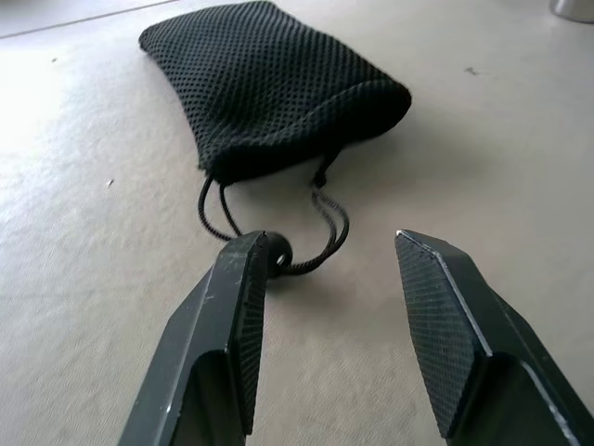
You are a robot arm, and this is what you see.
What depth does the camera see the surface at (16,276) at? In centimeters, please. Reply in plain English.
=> From the lens, the surface at (16,276) is about 13.0 cm away.
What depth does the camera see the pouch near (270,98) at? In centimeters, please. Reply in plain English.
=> From the lens, the pouch near (270,98) is about 16.7 cm away.
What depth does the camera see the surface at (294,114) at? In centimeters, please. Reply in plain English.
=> From the lens, the surface at (294,114) is about 15.8 cm away.
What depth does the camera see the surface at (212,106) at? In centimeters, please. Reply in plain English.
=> From the lens, the surface at (212,106) is about 16.9 cm away.
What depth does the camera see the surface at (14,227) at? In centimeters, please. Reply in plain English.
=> From the lens, the surface at (14,227) is about 14.5 cm away.
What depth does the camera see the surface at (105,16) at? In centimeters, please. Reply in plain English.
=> From the lens, the surface at (105,16) is about 25.9 cm away.
